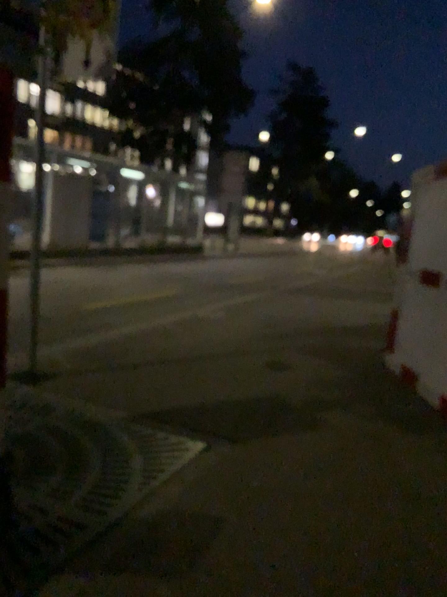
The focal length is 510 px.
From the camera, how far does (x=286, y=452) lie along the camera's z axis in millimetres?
3162

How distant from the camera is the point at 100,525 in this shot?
2283mm

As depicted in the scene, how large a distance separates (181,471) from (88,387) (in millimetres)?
1449

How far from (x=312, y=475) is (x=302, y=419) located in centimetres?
85

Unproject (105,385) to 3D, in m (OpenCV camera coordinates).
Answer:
(-0.95, 0.75, 4.09)

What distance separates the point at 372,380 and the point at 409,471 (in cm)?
194

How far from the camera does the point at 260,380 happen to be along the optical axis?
465 cm

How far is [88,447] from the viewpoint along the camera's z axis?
301 centimetres

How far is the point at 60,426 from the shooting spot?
3.21m

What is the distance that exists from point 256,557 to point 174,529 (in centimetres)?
39

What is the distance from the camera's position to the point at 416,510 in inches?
103

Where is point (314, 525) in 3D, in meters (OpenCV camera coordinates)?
(0.43, 1.10, 2.40)

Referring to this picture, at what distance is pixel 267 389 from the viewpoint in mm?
4379

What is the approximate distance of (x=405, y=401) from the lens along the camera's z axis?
14.4ft

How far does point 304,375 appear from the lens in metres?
4.93

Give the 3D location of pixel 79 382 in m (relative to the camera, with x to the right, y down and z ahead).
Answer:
(-1.15, 0.73, 4.08)
